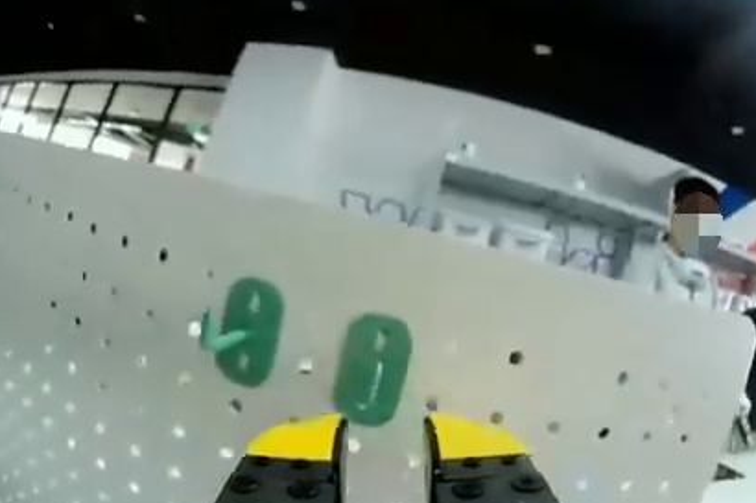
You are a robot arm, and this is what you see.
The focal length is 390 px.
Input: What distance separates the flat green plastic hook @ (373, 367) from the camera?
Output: 144mm
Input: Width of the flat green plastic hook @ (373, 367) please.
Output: 26mm
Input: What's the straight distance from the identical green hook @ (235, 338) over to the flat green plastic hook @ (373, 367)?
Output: 57mm
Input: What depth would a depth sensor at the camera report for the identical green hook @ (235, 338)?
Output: 146mm
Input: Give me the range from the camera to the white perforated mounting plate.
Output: 157mm
